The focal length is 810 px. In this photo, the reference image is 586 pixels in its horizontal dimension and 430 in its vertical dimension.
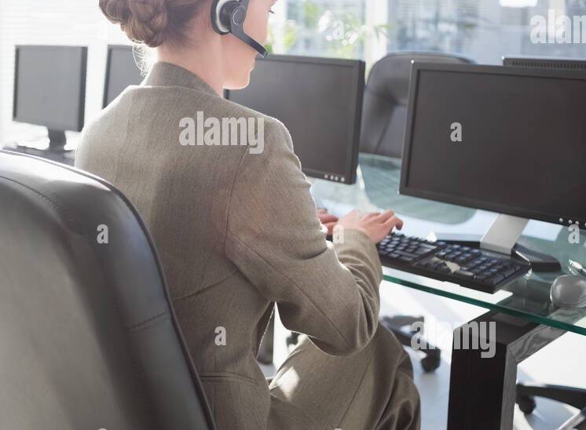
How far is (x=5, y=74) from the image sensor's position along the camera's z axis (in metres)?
4.18

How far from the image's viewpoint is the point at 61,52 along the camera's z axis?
11.3 feet

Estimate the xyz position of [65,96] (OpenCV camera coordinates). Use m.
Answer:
(-0.99, -0.51, 3.42)

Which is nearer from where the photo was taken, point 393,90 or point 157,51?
point 157,51

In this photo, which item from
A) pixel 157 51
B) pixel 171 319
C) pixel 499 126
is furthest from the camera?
pixel 499 126

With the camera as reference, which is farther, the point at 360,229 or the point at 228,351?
the point at 360,229

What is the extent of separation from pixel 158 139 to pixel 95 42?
3.71 metres

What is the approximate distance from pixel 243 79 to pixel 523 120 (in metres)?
0.80

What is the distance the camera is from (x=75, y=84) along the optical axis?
338cm

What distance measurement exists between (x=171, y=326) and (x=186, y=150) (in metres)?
0.36

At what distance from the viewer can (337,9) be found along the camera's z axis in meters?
5.72

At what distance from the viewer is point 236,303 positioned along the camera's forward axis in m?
1.25

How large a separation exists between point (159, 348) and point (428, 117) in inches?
58.0

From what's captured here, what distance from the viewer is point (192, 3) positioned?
1379mm

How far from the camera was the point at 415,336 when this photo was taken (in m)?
3.31

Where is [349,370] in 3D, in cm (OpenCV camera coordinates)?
(11, 31, 164)

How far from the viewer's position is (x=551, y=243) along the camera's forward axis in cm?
221

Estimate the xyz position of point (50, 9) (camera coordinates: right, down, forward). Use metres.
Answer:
(-1.35, -1.15, 4.37)

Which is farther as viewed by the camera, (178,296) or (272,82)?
(272,82)

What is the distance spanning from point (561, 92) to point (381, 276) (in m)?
0.70

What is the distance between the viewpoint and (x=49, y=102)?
3.50m

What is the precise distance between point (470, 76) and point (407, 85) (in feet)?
3.89

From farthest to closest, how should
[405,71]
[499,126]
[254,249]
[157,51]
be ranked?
1. [405,71]
2. [499,126]
3. [157,51]
4. [254,249]
